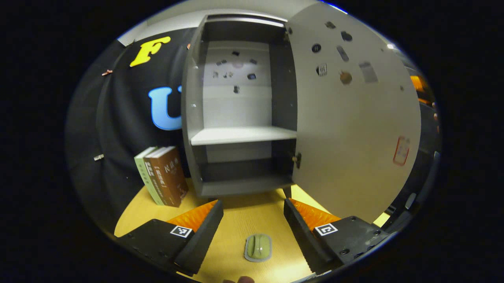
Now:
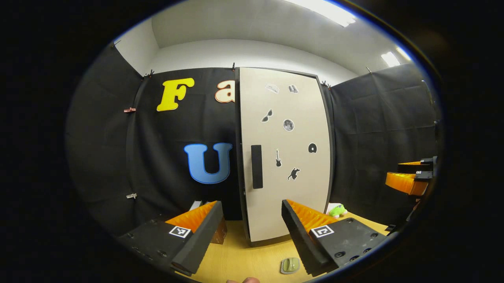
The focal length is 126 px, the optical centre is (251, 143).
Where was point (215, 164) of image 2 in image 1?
[177, 106]
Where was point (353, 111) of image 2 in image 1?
hidden
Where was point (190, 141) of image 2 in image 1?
[156, 86]
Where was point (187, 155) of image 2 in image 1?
[150, 100]
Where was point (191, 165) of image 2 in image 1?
[154, 110]
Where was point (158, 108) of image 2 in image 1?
[131, 64]
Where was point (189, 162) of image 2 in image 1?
[153, 107]
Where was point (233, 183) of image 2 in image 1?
hidden
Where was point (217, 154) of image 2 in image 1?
[180, 95]
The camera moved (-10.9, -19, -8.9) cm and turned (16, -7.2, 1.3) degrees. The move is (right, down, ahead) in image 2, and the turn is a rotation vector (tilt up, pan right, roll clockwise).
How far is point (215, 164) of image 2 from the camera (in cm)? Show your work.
Same point in image 1: (177, 106)
Lens distortion: too large to triangulate
Depth ≈ 82.9 cm
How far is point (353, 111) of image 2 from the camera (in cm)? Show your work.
Same point in image 1: hidden, so can't triangulate
Depth ≈ 96.3 cm
